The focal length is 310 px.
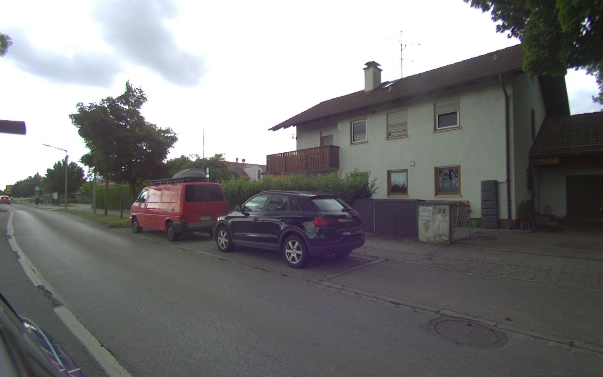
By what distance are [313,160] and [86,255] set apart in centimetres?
1222

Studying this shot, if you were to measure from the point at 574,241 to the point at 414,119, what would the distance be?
7.35 meters

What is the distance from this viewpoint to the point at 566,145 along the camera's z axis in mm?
13712

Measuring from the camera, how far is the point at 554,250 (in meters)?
8.19

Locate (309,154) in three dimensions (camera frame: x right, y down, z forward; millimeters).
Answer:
(744, -1807, 17888)

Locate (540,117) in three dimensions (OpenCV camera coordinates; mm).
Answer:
(12371, -3438, 15942)

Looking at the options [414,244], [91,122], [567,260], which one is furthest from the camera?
[91,122]

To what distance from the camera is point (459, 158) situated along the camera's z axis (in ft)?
42.7

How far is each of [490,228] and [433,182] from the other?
2.90 meters

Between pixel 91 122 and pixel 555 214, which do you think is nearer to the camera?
pixel 91 122

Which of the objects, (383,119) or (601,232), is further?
(383,119)

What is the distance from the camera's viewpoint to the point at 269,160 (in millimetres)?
20483

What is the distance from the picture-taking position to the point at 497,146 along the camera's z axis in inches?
475

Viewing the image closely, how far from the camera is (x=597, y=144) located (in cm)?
1295

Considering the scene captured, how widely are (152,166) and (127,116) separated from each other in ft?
9.40

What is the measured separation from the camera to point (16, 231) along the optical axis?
13376mm

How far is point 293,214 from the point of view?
6.40 metres

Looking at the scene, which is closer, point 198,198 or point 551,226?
point 198,198

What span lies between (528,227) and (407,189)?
21.6ft

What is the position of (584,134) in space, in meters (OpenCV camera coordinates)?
(13.02, -2.30, 14.16)

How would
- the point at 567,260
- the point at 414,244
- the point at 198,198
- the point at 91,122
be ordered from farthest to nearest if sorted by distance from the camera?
1. the point at 91,122
2. the point at 198,198
3. the point at 414,244
4. the point at 567,260

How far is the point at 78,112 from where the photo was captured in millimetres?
15663

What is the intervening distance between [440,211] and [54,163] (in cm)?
5342
